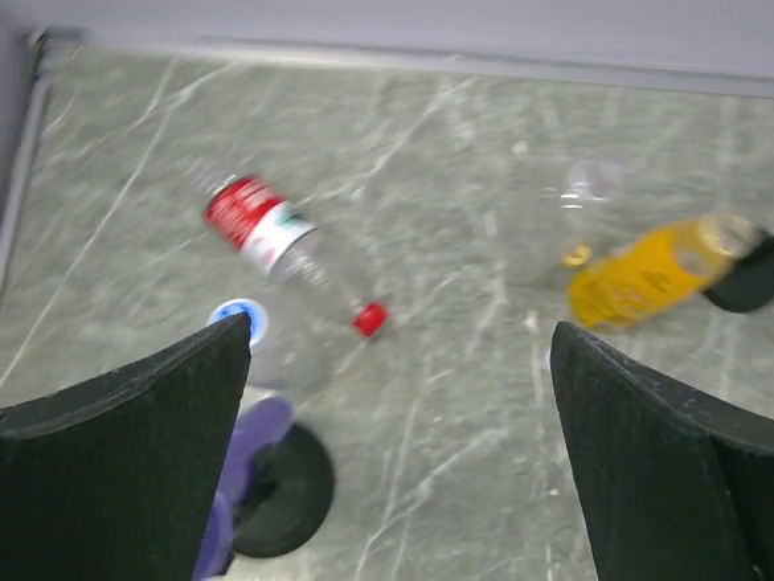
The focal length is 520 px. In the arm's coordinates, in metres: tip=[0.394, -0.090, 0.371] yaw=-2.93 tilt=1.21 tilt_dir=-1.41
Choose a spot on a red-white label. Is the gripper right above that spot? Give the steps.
Red-white label: pixel (248, 213)
Where the gripper would land: (363, 403)
Offset right in the picture: about -0.111 m
Offset up in the picture: about 0.158 m
Picture right, in the arm's axes = (cos(yaw), sin(yaw)) = (cos(-2.93), sin(-2.93)) = (-0.978, -0.210)
Picture up, in the arm's axes = (-sin(yaw), cos(yaw)) = (0.210, -0.978)
Move = offset right * picture right + offset up * picture up = -0.111 * (-0.978, -0.210) + 0.158 * (0.210, -0.978) = (0.142, -0.131) m
Target = tip + move = (0.394, -0.090) + (0.142, -0.131) = (0.536, -0.221) m
Distance to move = sqrt(0.142^2 + (-0.131)^2) = 0.193 m
Lined up (within 0.02 m)? 0.193 >= 0.02, so no
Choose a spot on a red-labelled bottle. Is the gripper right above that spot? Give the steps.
Red-labelled bottle: pixel (295, 250)
Where the gripper would land: (363, 403)
Offset right in the picture: about -0.068 m
Offset up in the picture: about 0.126 m
Picture right, in the arm's axes = (cos(yaw), sin(yaw)) = (cos(-2.93), sin(-2.93)) = (-0.978, -0.210)
Picture up, in the arm's axes = (-sin(yaw), cos(yaw)) = (0.210, -0.978)
Move = offset right * picture right + offset up * picture up = -0.068 * (-0.978, -0.210) + 0.126 * (0.210, -0.978) = (0.093, -0.109) m
Target = tip + move = (0.394, -0.090) + (0.093, -0.109) = (0.487, -0.199) m
Distance to move = sqrt(0.093^2 + (-0.109)^2) = 0.143 m
Lined up (within 0.02 m)? 0.143 >= 0.02, so no
